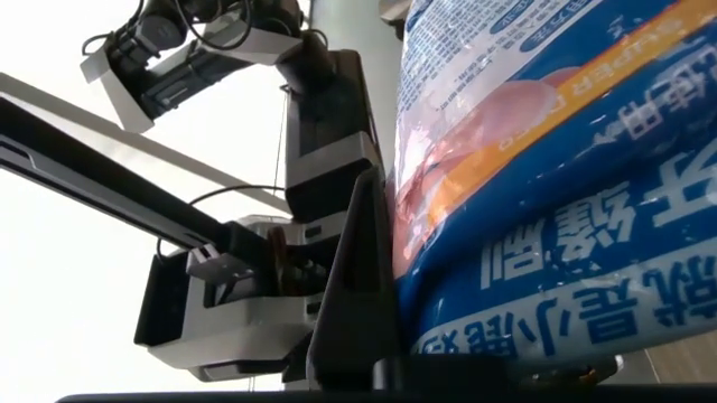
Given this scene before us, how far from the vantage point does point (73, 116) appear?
147.8cm

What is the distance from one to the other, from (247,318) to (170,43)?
385 mm

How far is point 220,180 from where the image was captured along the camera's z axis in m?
1.83

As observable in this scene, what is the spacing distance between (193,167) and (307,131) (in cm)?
140.3

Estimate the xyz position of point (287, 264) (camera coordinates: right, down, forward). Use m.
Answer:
(-0.082, 0.077, 0.423)

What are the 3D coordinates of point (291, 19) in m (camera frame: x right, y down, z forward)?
(-0.094, -0.253, 0.516)

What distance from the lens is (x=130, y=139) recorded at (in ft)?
5.03

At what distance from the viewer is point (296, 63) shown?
54.9 cm

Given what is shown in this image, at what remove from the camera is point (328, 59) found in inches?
22.92

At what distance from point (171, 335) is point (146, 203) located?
19.9 centimetres

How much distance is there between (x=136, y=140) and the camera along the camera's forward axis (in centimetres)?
155.3

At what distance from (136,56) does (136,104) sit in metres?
0.07

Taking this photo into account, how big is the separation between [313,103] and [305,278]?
28.8cm

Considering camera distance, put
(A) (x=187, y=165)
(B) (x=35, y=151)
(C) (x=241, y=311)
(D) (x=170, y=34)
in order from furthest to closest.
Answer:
(A) (x=187, y=165)
(D) (x=170, y=34)
(C) (x=241, y=311)
(B) (x=35, y=151)

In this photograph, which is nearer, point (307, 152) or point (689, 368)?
point (689, 368)

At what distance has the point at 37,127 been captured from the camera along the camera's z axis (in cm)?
23.2

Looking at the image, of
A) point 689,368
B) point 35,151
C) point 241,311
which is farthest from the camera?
point 241,311

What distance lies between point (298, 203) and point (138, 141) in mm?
1365

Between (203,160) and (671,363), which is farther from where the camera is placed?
(203,160)

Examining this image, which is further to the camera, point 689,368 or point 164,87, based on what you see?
point 164,87

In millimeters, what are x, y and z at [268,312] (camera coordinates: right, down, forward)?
(-96, 123, 390)

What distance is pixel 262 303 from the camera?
0.39m

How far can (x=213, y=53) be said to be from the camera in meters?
0.51
